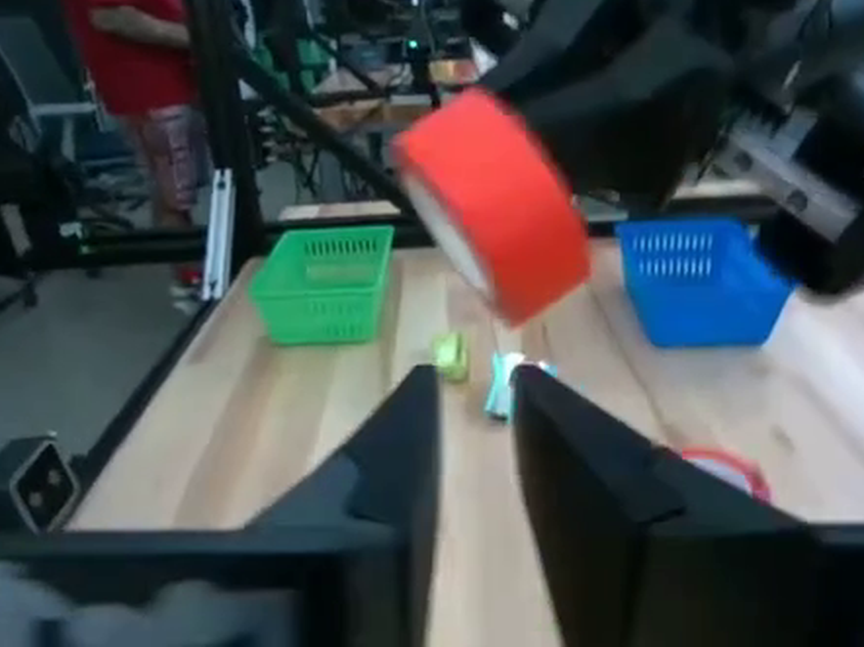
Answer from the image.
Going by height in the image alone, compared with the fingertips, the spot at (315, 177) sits higher.
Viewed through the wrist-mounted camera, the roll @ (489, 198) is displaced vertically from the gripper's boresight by 25 millimetres up.
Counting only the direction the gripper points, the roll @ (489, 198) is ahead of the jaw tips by 49 millimetres.
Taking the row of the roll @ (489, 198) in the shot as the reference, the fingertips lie below it.
